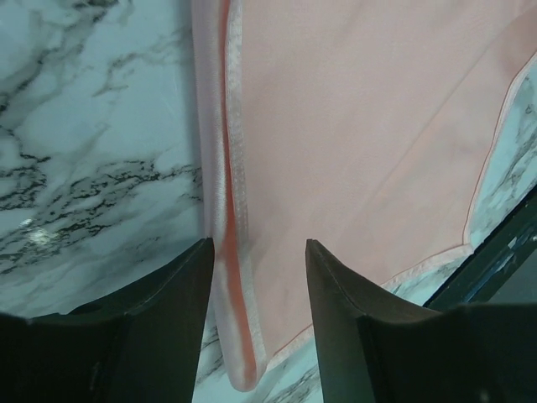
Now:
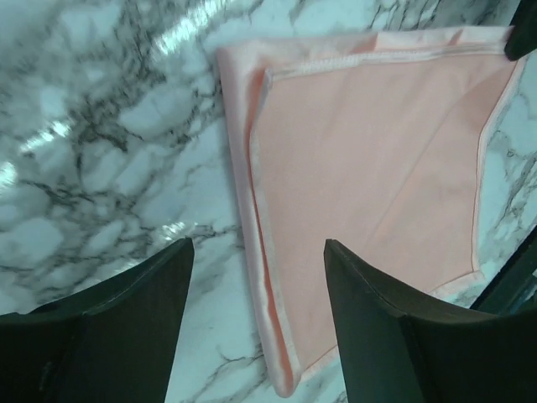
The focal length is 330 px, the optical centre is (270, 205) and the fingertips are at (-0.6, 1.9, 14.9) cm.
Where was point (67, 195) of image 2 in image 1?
out of view
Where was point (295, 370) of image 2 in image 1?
[260, 361]
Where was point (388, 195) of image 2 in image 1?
[399, 145]
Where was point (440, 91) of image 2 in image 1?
[488, 11]
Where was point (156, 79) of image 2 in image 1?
out of view
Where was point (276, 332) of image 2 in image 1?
[239, 315]
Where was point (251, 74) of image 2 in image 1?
out of view
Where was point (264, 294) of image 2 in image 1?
[227, 267]
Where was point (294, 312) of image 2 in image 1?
[264, 290]
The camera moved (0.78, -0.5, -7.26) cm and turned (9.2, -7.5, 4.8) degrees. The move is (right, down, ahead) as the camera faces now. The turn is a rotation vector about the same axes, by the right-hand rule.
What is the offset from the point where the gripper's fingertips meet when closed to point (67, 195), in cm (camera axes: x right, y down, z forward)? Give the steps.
Match in image 1: out of view, so can't triangulate
Depth by eye ≈ 16.6 cm
Right of the camera ≈ -10.4 cm
Down from the camera ≈ -0.5 cm
From the fingertips = (right, down, depth) − fingertips = (-10.4, -0.5, 16.6) − (-0.6, 1.9, 14.9) = (-9.8, -2.4, 1.7) cm
If I closed now, would that point be between the fingertips? no
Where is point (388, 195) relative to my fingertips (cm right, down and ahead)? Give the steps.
Match in image 1: (399, 145)
Lens distortion: small
Without the rotation = (399, 145) rotated by (-9.2, 7.5, -4.8) degrees = (445, 184)
Parallax in x = 445 − 388 = 57 px
Pixels from centre = 445 − 270 = 175 px
Depth = (focal length × move right − pixels from centre × move ahead) / parallax = (330 × 0.78 − 175 × (-7.26)) / 57 = (257.4 − (-1270.5)) / 57 = 1527.9 / 57 = 26.8 cm
Right of the camera = (x − centre x) × depth / focal length = (388 − 270) × 26.8 / 330 = 9.6 cm
Down from the camera = (y − centre y) × depth / focal length = (195 − 205) × 26.8 / 330 = -0.8 cm
From the fingertips = (right, down, depth) − fingertips = (9.6, -0.8, 26.8) − (-0.6, 1.9, 14.9) = (10.2, -2.7, 11.9) cm
If I closed now, would that point be between the fingertips? no
